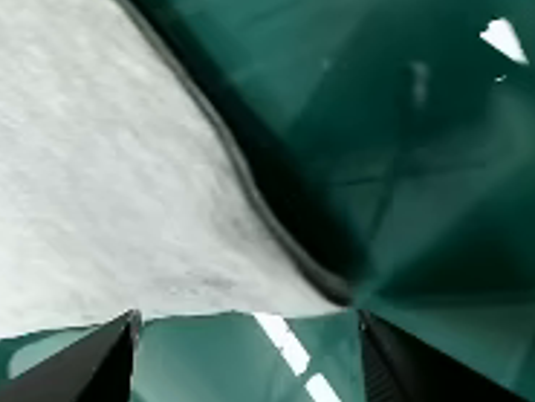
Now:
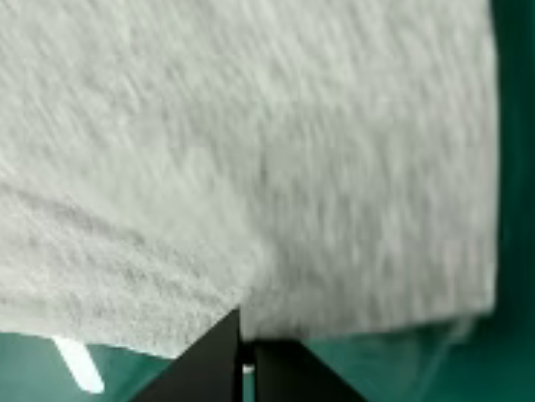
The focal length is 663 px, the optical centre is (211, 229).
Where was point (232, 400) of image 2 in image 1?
on the gripper
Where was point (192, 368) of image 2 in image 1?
on the gripper
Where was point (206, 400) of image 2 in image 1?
on the gripper
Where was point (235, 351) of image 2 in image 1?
on the gripper
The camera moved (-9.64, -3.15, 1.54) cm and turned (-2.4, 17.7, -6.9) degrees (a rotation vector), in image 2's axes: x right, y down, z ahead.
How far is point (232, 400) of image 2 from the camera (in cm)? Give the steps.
Same point in image 1: it moves with the camera, so can't triangulate
Depth ≈ 11.8 cm
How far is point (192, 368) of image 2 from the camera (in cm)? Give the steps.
Same point in image 1: it moves with the camera, so can't triangulate
Depth ≈ 12.9 cm
